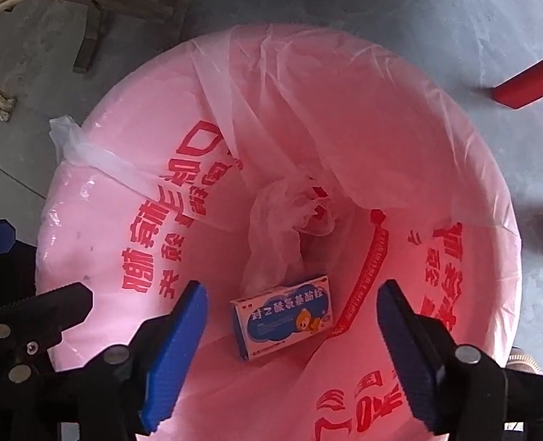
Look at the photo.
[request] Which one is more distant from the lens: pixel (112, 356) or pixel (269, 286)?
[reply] pixel (269, 286)
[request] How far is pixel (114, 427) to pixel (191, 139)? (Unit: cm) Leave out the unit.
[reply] 21.5
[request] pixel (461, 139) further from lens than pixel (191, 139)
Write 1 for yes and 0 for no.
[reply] 0
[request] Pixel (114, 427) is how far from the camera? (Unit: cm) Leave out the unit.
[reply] 5.6
